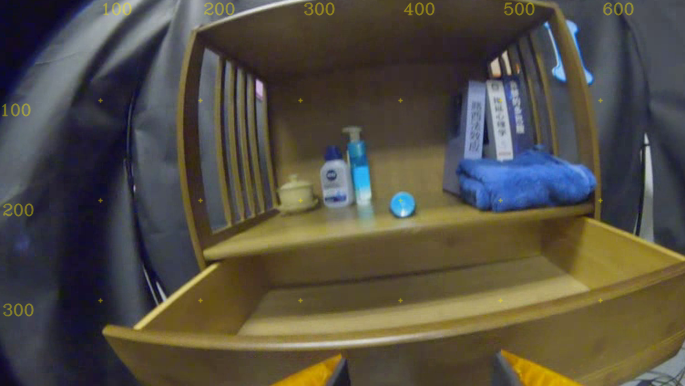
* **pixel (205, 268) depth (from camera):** 359 mm
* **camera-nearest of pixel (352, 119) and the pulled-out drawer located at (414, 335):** The pulled-out drawer located at (414, 335)
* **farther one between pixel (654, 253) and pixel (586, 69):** Pixel (586, 69)
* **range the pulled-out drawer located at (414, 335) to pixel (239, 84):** 613 mm
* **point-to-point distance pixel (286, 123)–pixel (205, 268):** 464 mm
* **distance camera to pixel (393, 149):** 689 mm
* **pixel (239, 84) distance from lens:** 563 mm
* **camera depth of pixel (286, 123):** 712 mm
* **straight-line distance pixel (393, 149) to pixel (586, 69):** 704 mm
